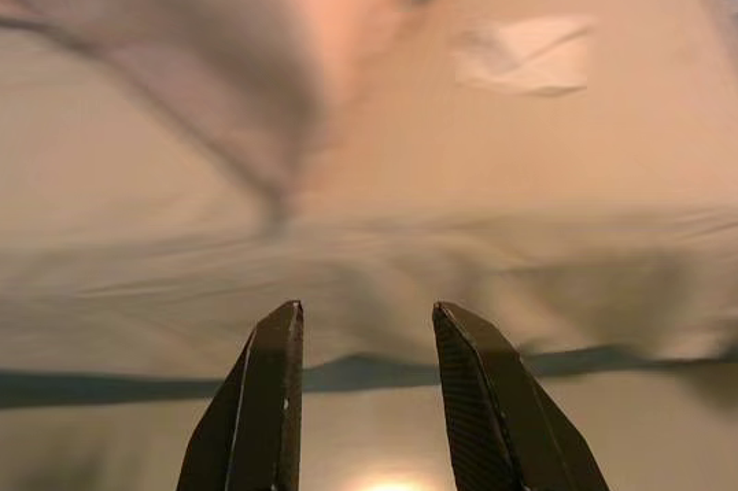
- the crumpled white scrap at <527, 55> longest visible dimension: 4 in
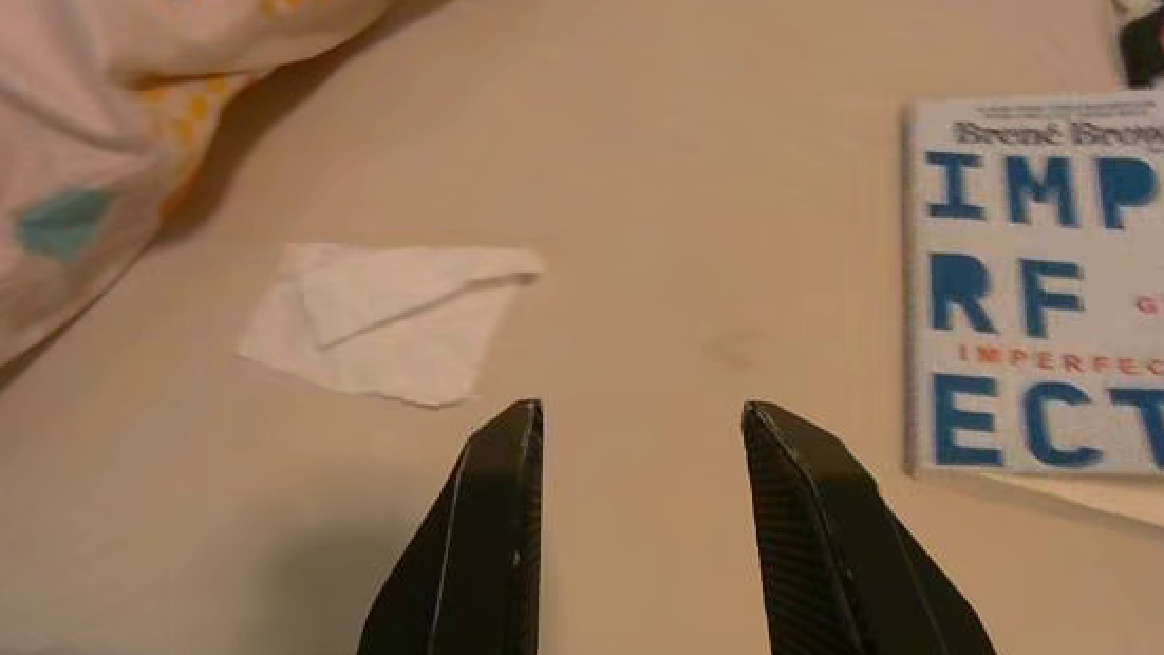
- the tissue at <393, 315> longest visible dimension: 4 in
